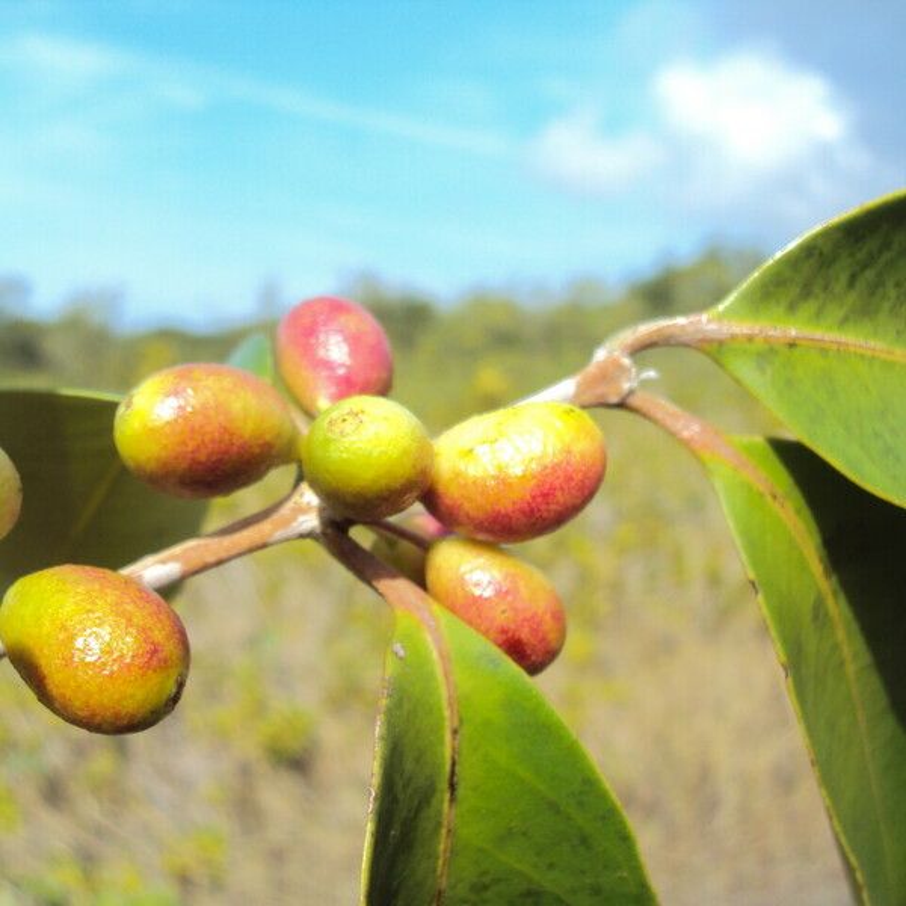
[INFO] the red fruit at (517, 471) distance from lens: 14.8 cm
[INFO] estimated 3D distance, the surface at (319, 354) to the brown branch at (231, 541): 2.7 cm
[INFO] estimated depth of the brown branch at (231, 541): 14.8 cm
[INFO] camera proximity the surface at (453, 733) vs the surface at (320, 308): the surface at (453, 733)
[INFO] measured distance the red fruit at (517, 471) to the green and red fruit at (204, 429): 2.7 cm
